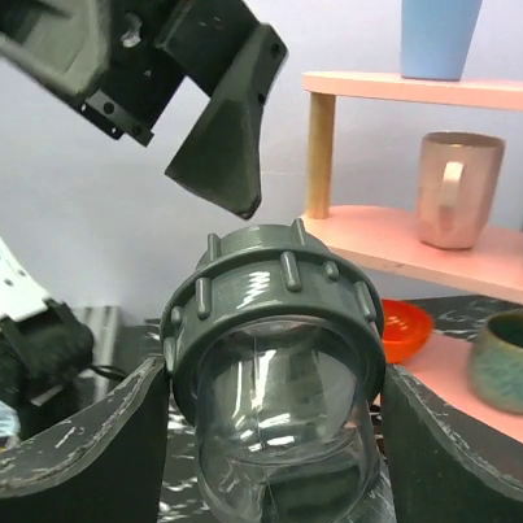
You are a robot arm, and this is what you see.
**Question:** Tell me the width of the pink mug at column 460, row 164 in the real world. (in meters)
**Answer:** That'd be about 0.072 m.

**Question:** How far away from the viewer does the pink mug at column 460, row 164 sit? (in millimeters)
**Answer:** The pink mug at column 460, row 164 sits about 462 mm away.

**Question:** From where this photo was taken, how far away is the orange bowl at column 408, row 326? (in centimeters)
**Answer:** It's roughly 64.5 cm from the lens.

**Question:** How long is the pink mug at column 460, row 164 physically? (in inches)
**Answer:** Looks like 4.7 in.

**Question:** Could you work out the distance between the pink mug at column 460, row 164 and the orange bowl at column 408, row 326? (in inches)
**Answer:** I'd say 9.4 in.

